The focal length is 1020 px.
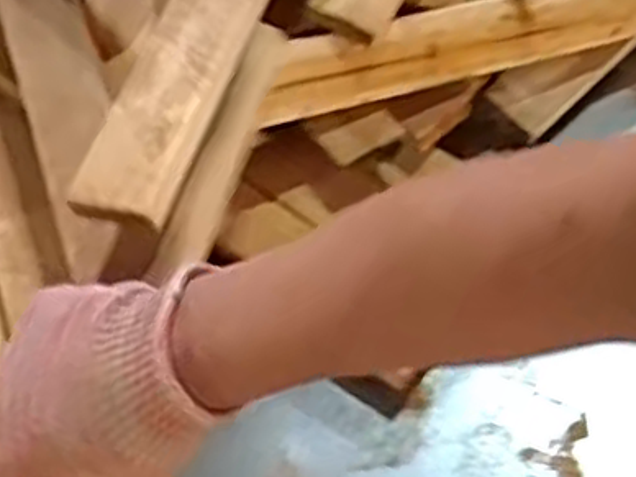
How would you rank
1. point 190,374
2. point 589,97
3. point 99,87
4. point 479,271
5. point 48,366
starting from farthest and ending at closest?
point 589,97
point 99,87
point 48,366
point 190,374
point 479,271

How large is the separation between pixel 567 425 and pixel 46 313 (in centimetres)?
33.6

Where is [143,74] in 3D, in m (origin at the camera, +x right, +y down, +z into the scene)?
(-0.099, -0.094, 0.589)

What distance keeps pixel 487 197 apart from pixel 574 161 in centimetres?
3.7

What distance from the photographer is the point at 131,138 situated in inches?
22.30

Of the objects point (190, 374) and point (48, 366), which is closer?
point (190, 374)

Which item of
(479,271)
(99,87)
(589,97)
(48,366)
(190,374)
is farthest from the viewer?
(589,97)

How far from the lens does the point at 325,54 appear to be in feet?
2.240

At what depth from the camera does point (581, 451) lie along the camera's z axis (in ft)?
2.151

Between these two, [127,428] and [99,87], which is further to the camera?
[99,87]

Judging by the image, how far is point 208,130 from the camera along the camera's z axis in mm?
590

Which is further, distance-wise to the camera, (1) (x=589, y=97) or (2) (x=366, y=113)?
(1) (x=589, y=97)

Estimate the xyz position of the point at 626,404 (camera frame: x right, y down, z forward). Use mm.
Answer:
(203, 109, 664)

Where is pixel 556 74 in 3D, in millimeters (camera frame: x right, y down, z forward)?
(185, -127, 767)

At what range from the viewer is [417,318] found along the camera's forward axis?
41.1 cm

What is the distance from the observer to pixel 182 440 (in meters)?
0.473

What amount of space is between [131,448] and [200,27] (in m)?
0.252

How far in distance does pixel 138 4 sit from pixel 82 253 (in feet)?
0.712

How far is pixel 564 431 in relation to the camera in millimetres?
661

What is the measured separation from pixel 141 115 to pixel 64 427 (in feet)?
0.587

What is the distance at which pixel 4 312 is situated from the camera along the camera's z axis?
0.689 metres

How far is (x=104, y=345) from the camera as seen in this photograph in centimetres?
48.5

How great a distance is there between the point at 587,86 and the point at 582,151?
0.426 meters
